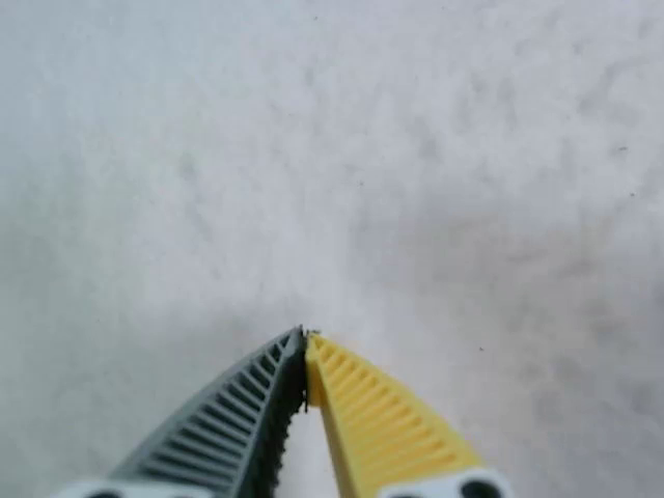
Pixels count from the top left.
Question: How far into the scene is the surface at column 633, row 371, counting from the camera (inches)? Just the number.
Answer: 5.4

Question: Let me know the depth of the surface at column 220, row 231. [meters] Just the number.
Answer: 0.161

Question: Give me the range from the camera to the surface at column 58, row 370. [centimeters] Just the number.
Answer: 15.2

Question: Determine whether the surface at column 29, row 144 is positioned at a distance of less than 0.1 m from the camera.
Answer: no

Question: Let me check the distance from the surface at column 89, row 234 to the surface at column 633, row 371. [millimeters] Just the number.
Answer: 180

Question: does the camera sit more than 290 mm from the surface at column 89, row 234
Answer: no

